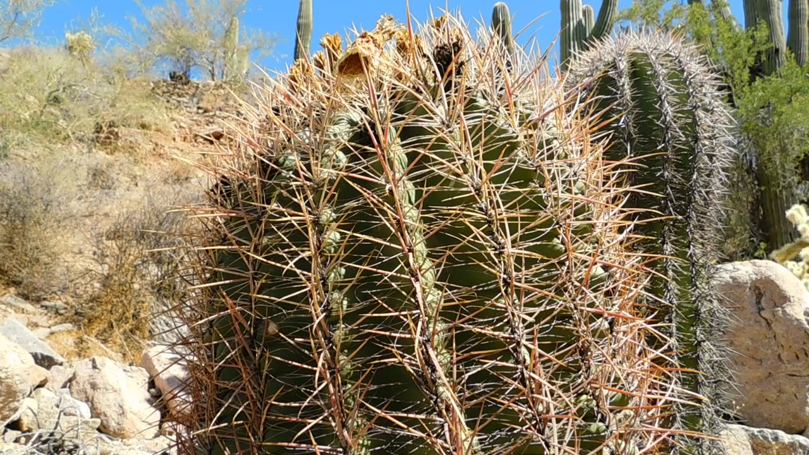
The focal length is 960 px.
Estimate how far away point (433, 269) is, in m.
1.43
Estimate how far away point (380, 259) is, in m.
1.43
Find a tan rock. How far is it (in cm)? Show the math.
Position in the image: (116, 397)
Opposite edges: (78, 362), (156, 434)
Apparent size = √((156 − 78)² + (434 − 362)²) = 106 px
Actual size ≈ 27.0 cm
Distance = focal length × actual size / apparent size = 960 × 27.0 / 106 = 244.5 cm
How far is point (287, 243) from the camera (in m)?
1.45
